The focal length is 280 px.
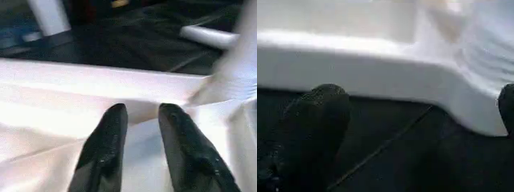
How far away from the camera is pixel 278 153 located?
0.229 ft

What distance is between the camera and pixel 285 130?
76 millimetres

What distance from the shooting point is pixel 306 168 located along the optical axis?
73 millimetres

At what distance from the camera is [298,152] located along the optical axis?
0.07 meters

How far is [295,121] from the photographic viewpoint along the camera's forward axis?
78 millimetres

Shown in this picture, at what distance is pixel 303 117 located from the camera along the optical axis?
80 mm

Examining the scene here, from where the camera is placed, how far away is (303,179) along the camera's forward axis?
7.3 cm

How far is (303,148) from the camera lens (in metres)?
0.07
